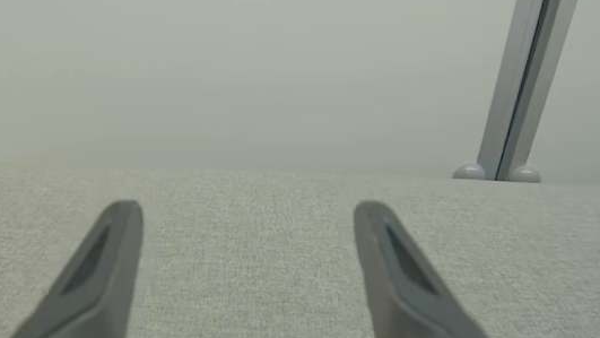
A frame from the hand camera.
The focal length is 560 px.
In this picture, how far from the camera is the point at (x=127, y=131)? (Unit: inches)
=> 28.1
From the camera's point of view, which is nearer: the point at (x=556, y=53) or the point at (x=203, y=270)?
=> point at (x=203, y=270)
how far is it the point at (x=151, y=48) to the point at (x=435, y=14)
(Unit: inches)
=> 13.1
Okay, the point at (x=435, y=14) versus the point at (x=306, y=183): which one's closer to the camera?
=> point at (x=306, y=183)
